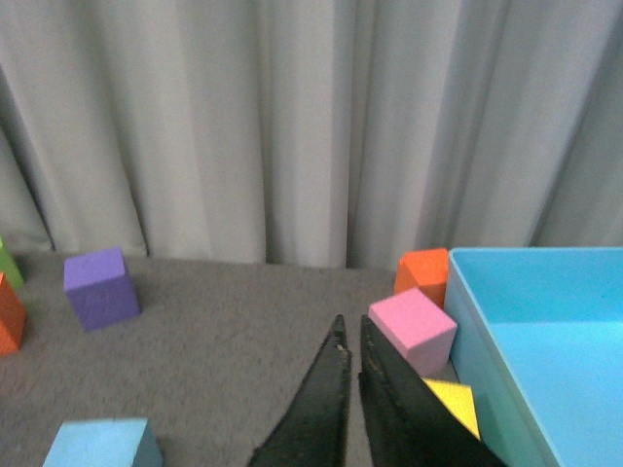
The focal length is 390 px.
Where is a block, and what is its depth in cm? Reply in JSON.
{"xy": [419, 328], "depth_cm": 34.8}
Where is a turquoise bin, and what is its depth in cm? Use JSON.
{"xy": [569, 342], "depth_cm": 41.6}
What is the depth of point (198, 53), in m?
0.397
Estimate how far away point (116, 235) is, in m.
0.529
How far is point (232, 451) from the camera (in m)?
0.319
